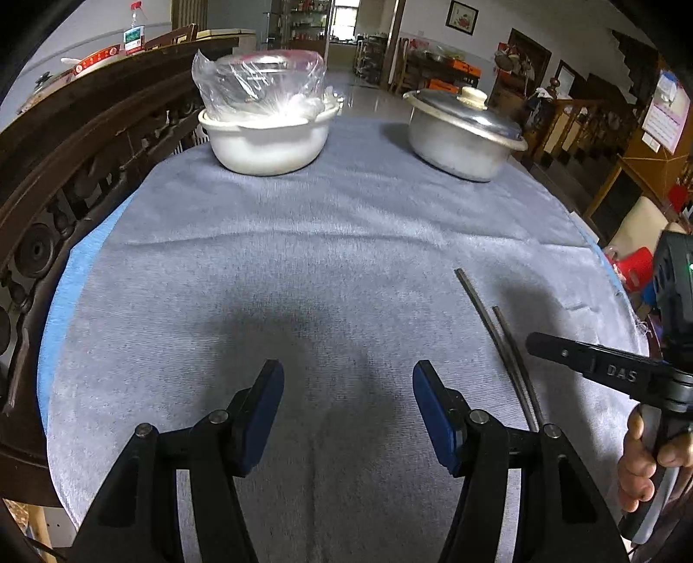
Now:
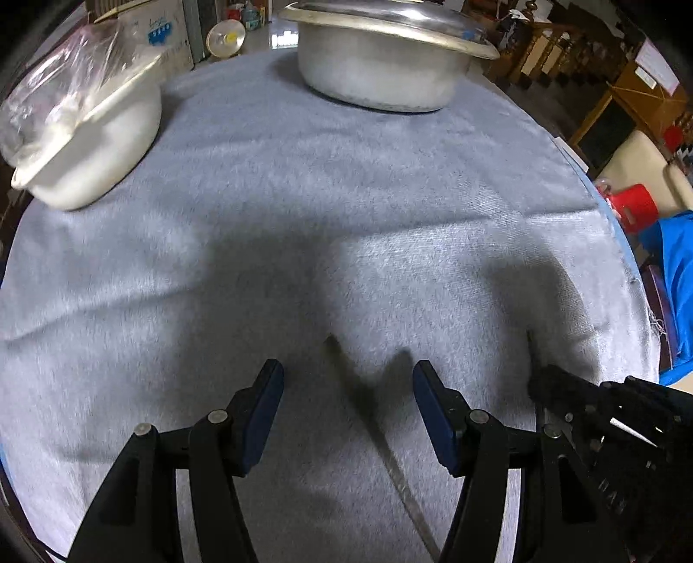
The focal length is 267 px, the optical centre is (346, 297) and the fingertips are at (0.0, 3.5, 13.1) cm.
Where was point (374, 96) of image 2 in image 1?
[457, 168]
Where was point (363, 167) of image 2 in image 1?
[456, 206]
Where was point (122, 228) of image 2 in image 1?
[310, 197]
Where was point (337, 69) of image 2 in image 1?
[438, 147]
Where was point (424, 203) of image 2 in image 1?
[487, 227]
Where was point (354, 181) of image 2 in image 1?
[454, 211]
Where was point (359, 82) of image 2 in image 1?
[451, 158]
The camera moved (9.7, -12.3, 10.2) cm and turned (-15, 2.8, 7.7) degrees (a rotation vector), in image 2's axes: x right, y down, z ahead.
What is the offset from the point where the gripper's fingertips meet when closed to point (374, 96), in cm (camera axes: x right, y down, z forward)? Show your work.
Match in image 1: (457, 168)
Lens distortion: too large to triangulate
Estimated depth ≈ 19.1 cm
Right of the camera ≈ 2.6 cm
Down from the camera ≈ -18.3 cm
From the fingertips = (right, down, depth) - fingertips = (2.6, -18.3, 19.1) - (0.0, 3.5, 13.1) = (2.6, -21.8, 6.0) cm
Would closing now pinch that exact spot? no
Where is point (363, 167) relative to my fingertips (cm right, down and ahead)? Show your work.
Match in image 1: (456, 206)
Lens distortion: too large to triangulate
Estimated depth ≈ 17.6 cm
Right of the camera ≈ 1.2 cm
Down from the camera ≈ -9.3 cm
From the fingertips = (right, down, depth) - fingertips = (1.2, -9.3, 17.6) - (0.0, 3.5, 13.1) = (1.2, -12.8, 4.5) cm
Would closing now pinch that exact spot? no
